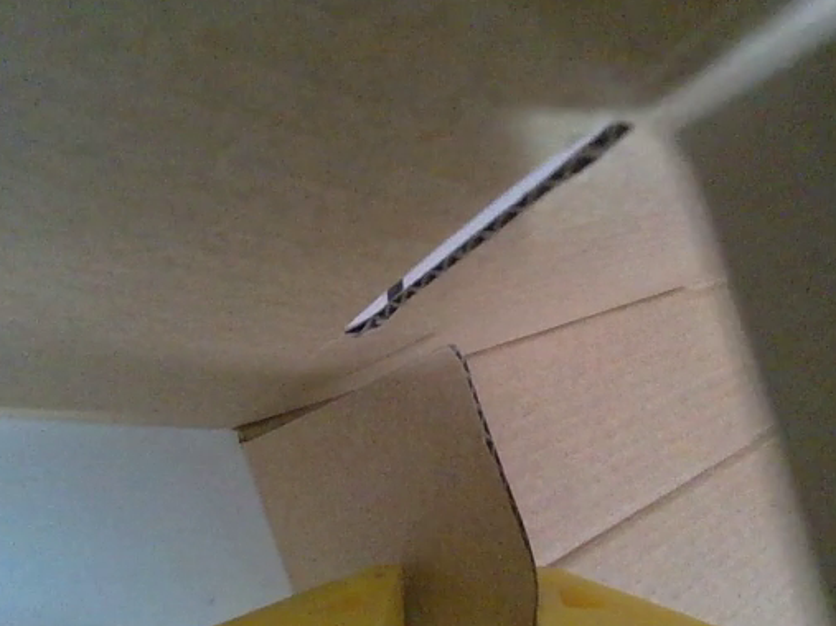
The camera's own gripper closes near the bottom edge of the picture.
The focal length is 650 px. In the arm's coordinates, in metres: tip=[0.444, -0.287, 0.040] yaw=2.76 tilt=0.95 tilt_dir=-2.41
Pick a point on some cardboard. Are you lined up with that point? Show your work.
Cardboard: pixel (338, 490)
Spot straight below the gripper: (456, 598)
Error right in the image ≈ -0.015 m
Error up in the image ≈ 0.016 m
Image right, in the arm's axes = (cos(yaw), sin(yaw)) = (cos(2.76), sin(2.76)) = (-0.928, 0.372)
Image up, in the arm's axes = (-sin(yaw), cos(yaw)) = (-0.372, -0.928)
Move = error right × image right + error up × image up = -0.015 × (-0.928, 0.372) + 0.016 × (-0.372, -0.928) = (0.008, -0.020) m
New position = tip + move = (0.444, -0.287) + (0.008, -0.020) = (0.452, -0.307) m
Distance to move = √(0.008² + (-0.020)²) = 0.022 m
Lined up (within 0.02 m)? 0.022 ≥ 0.02, so no
